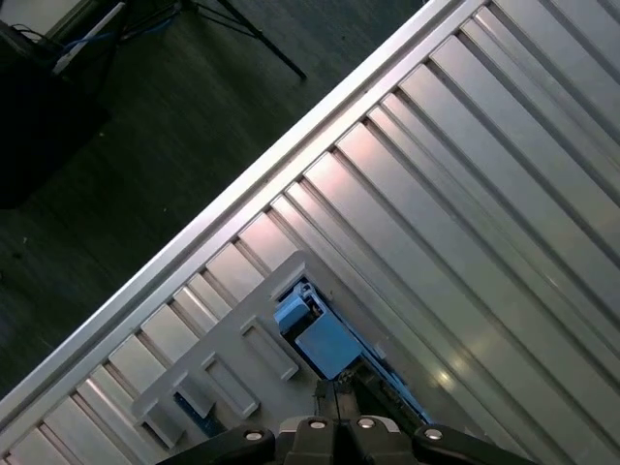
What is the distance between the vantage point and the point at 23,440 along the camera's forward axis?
0.335 m

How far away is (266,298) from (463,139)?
0.227 meters

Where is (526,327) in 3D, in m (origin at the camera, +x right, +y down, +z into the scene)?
(0.196, 0.081, 0.342)

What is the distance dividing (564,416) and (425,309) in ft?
0.517

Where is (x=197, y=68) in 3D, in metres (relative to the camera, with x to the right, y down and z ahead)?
(-0.344, -0.524, 1.178)

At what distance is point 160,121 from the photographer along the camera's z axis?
1169 millimetres

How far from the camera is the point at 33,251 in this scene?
1155mm

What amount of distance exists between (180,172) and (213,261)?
2.955 ft

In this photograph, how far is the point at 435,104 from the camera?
347 millimetres

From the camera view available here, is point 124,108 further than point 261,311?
Yes

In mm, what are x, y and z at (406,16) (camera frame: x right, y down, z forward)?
(309, -700, 1204)

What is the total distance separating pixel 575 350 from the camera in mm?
343

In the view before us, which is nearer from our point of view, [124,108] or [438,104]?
[438,104]

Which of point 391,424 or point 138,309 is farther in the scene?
point 138,309

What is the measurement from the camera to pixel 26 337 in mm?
1152

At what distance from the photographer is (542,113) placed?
0.347 m

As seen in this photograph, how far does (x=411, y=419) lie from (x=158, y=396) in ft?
0.767

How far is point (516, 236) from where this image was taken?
0.344m

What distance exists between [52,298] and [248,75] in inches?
35.68

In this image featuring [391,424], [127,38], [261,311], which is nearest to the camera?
[391,424]

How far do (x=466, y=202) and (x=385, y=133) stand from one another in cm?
9.7

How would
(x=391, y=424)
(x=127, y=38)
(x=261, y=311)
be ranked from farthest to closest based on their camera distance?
(x=127, y=38)
(x=261, y=311)
(x=391, y=424)

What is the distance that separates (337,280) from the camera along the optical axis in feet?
1.126
